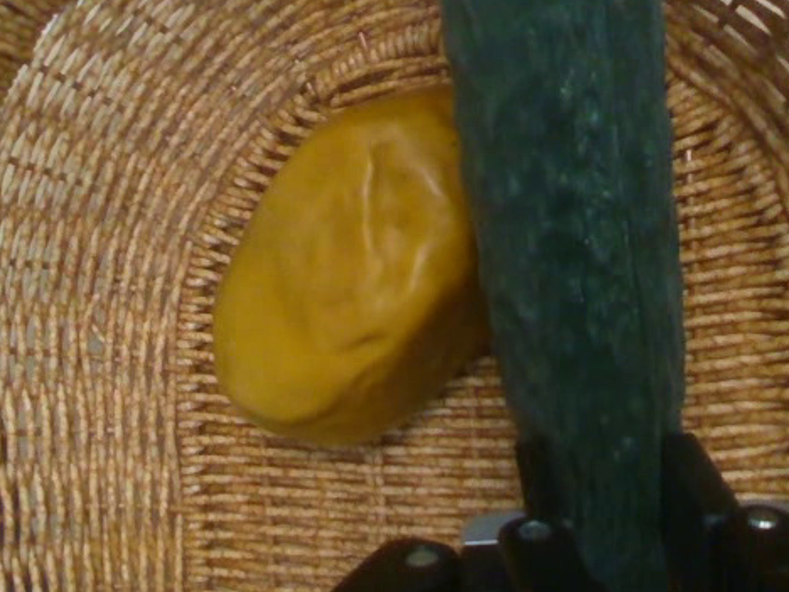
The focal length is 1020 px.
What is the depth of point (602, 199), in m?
0.165
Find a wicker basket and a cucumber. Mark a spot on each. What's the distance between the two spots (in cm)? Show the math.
Wicker basket: pixel (118, 80), depth ≈ 26.3 cm
Cucumber: pixel (553, 21), depth ≈ 16.0 cm
Gap across the image ≈ 10.0 cm
Depth gap = 26.3 - 16.0 = 10.3 cm
Distance = sqrt(gap across the image^2 + depth gap^2) = sqrt(10.0^2 + 10.3^2) = 14.4 cm
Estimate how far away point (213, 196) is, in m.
0.282
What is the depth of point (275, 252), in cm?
21.3
